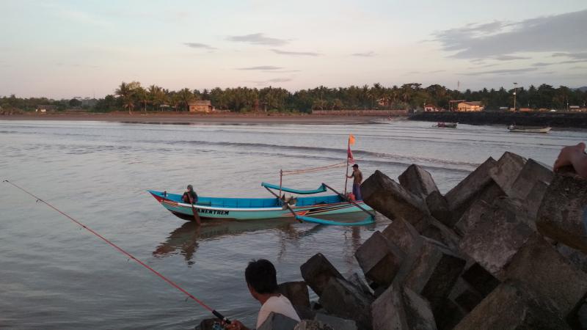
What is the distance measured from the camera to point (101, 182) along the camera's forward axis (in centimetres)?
2144

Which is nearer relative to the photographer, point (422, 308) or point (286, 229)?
point (422, 308)

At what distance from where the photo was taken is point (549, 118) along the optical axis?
261ft

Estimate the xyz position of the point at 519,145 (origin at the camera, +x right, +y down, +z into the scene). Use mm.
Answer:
(21428, -1841, 44625)

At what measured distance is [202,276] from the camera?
9633 millimetres

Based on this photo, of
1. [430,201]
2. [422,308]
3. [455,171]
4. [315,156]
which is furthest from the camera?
[315,156]

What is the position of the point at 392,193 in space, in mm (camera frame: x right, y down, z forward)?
(1195, 348, 5668)

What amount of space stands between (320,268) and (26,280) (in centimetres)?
673

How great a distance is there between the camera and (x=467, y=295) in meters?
4.65

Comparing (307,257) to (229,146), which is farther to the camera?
(229,146)

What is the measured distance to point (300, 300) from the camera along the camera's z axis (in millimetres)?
5328

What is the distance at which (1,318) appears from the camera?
7480mm

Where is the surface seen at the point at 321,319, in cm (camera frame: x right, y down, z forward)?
(21, 119, 364)

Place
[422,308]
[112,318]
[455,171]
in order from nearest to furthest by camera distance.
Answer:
[422,308]
[112,318]
[455,171]

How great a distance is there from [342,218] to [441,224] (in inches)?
419

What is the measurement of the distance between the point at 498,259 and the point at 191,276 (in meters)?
7.29

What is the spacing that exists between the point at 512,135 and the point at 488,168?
2368 inches

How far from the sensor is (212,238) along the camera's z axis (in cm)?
1334

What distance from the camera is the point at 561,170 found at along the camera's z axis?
8.42ft

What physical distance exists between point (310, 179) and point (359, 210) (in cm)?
712

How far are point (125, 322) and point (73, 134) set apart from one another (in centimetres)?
5225

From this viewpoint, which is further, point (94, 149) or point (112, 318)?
point (94, 149)

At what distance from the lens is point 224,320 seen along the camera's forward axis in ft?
15.6
